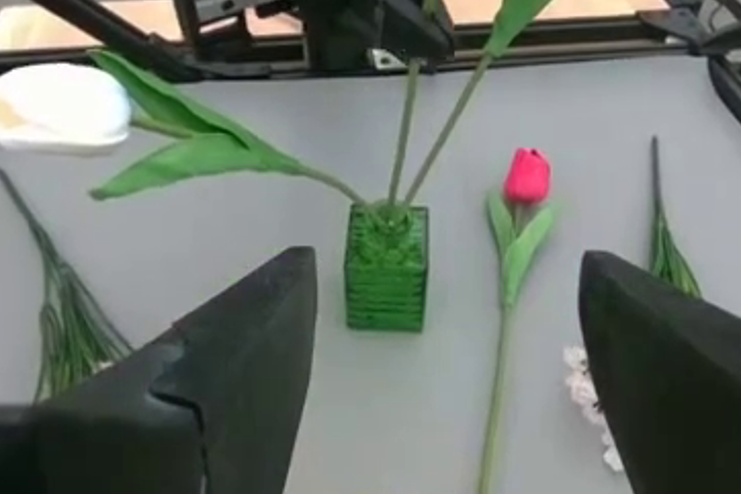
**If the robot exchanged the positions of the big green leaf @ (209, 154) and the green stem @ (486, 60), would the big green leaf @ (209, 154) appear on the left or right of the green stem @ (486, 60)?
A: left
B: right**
B

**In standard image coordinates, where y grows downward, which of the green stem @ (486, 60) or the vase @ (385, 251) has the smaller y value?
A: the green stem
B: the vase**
A

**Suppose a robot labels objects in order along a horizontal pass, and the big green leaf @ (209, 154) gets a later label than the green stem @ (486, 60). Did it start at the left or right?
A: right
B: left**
A

